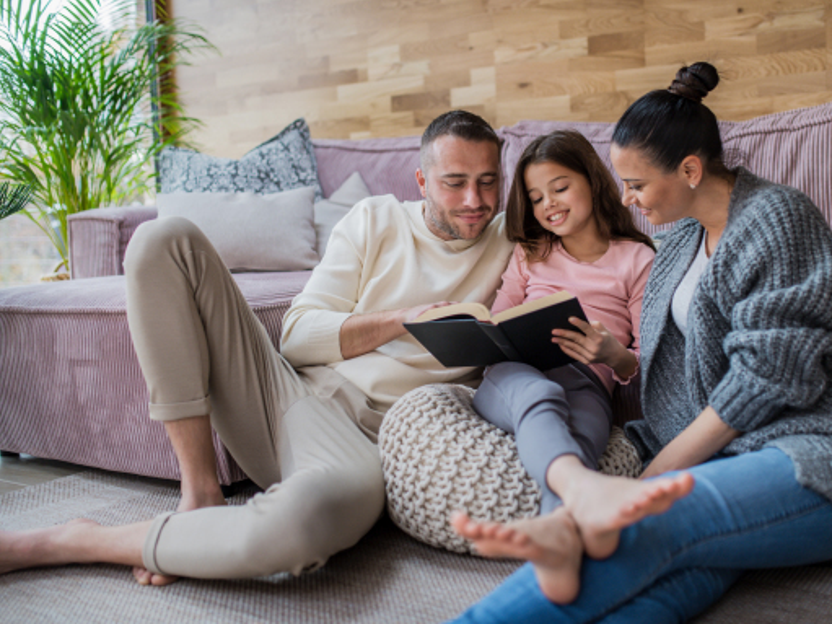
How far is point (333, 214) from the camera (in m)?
2.385
